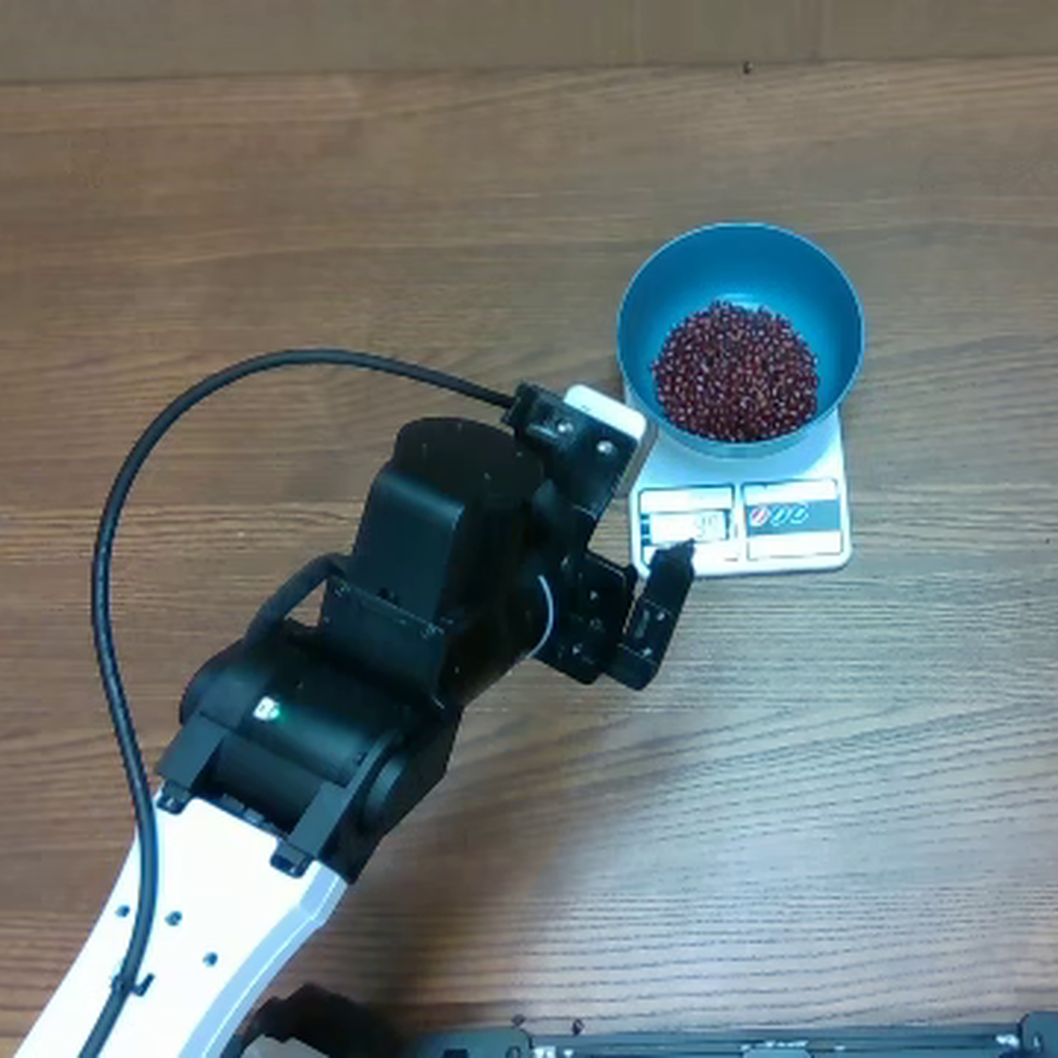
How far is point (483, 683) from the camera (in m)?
0.56
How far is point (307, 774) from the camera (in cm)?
45.6
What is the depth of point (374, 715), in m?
0.47
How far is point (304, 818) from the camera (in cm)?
45.0
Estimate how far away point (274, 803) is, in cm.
45.1
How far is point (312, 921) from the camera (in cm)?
47.2
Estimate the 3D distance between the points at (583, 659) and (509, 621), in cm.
6.6
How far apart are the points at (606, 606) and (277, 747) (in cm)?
18.6
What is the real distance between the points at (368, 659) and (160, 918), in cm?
11.7
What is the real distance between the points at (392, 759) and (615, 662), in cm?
18.2
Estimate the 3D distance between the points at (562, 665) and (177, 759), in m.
0.21
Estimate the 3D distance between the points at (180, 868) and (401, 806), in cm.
7.7
